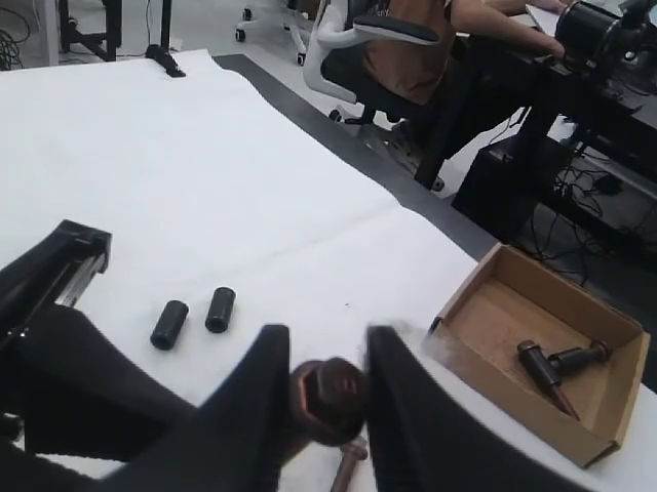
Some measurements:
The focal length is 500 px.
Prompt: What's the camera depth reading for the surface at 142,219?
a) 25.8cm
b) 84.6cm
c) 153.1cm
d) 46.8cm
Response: d

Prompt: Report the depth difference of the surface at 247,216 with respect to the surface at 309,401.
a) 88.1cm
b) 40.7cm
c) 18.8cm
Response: b

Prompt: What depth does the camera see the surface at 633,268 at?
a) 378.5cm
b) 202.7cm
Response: b

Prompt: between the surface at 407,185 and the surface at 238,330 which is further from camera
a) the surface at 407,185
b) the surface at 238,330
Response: a

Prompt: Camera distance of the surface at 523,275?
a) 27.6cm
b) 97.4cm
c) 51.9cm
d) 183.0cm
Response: c

